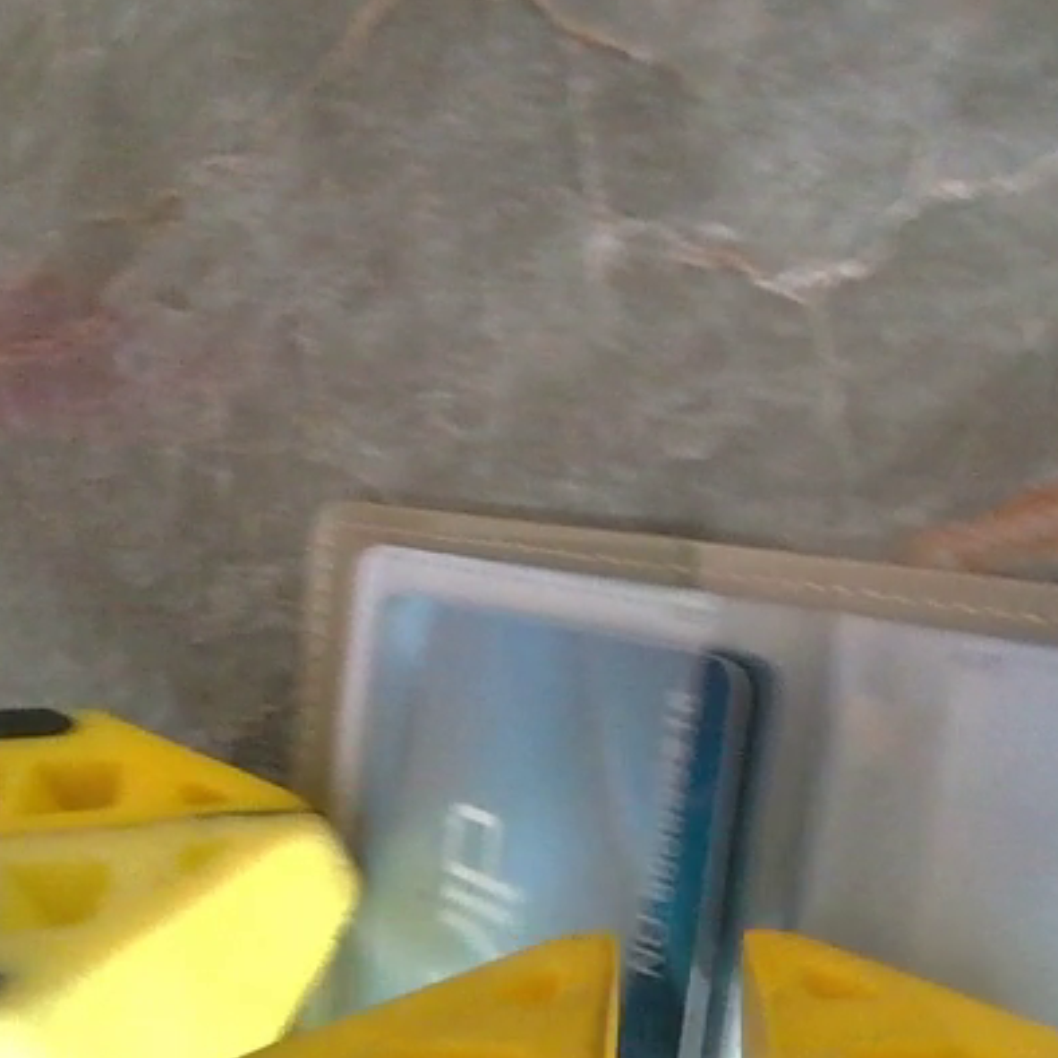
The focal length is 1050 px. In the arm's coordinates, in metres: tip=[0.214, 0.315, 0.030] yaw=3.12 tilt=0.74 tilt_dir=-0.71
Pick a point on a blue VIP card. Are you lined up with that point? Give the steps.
Blue VIP card: pixel (551, 769)
Where the gripper would land if it went straight down: (751, 945)
Gap right in the picture ≈ -0.026 m
Gap up in the picture ≈ 0.014 m
Picture right, in the arm's axes = (cos(yaw), sin(yaw)) = (cos(3.12), sin(3.12)) = (-1.000, 0.022)
Picture up, in the arm's axes = (-sin(yaw), cos(yaw)) = (-0.022, -1.000)
Move = gap right × picture right + gap up × picture up = -0.026 × (-1.000, 0.022) + 0.014 × (-0.022, -1.000) = (0.026, -0.015) m
New position = tip + move = (0.214, 0.315) + (0.026, -0.015) = (0.240, 0.300) m
Distance to move = √(0.026² + (-0.015)²) = 0.030 m
Lined up (within 0.02 m)? 0.030 ≥ 0.02, so no
